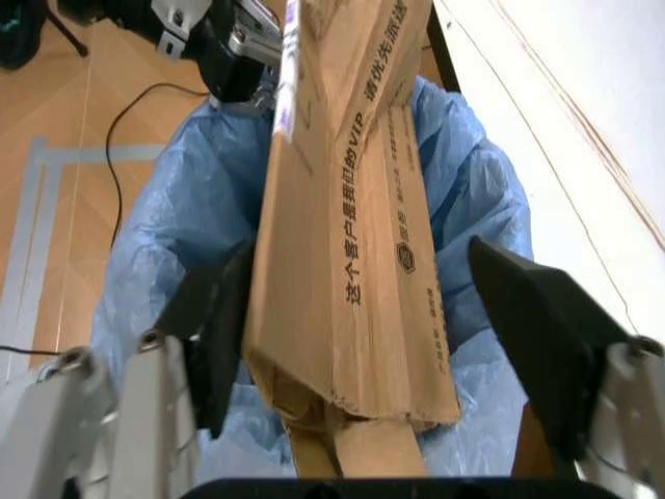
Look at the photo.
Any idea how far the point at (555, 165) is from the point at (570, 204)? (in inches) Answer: 1.5 in
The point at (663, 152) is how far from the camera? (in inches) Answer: 17.0 in
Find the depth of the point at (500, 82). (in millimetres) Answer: 421 mm
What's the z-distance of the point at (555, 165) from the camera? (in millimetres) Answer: 394 mm
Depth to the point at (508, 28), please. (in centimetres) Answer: 45.6 cm
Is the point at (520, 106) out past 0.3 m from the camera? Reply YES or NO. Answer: YES
